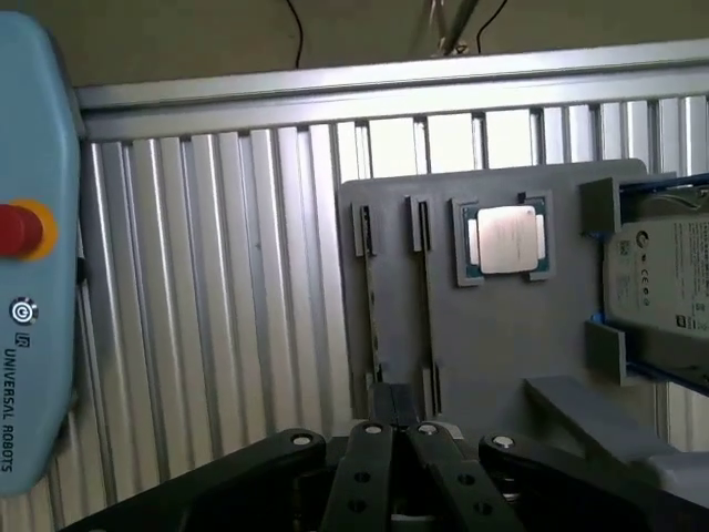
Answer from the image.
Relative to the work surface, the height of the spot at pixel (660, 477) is 0.14 metres.
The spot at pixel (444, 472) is 0.22 metres above the work surface.
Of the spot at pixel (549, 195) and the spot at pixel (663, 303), the spot at pixel (549, 195) is lower.
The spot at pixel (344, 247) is 0.00 metres above the work surface.
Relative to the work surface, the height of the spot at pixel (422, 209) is 0.03 metres.
